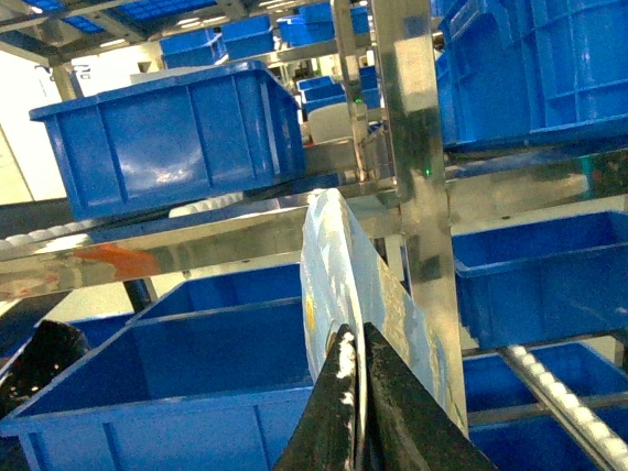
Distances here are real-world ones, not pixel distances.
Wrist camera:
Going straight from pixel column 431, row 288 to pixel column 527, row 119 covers 17.1 centimeters.
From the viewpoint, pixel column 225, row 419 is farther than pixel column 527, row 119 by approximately 13.1 centimeters.
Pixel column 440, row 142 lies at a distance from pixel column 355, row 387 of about 28.5 centimeters.
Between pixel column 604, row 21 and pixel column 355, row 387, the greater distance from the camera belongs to pixel column 604, row 21.
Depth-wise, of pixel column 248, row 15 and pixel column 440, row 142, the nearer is pixel column 440, row 142.
